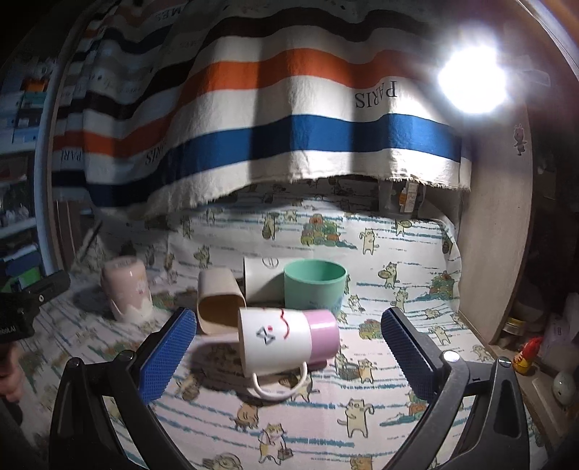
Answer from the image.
Input: Tell me the distance from the viewpoint to pixel column 360, row 120. Roughly is fine. Spell it out.
Output: three hundred eighty-one millimetres
Input: Need to know if pixel column 431, row 91 is further from the camera than pixel column 140, row 388. (yes/no)
Output: yes
Input: Give me the depth of pixel column 168, row 400. Roughly is fine. Spell it out.
Output: one hundred sixty-seven millimetres
Input: Seen from the camera, which is farther off, pixel column 165, row 75 or pixel column 176, row 392?
Output: pixel column 165, row 75
Input: Tell me how far into the scene pixel column 246, row 419 sits, measured from the camera. Roughly is fine. Spell it out.
Output: one hundred sixty-four millimetres
Input: Give me the direct distance from pixel column 360, row 120 to pixel column 431, row 91. Roughly is fine. Spell it out.
Output: one hundred sixty-two millimetres
Input: Estimate the true distance between pixel column 168, row 400 and pixel column 246, row 419. Roughly is fine. Spell it out.
Output: eighty-eight millimetres
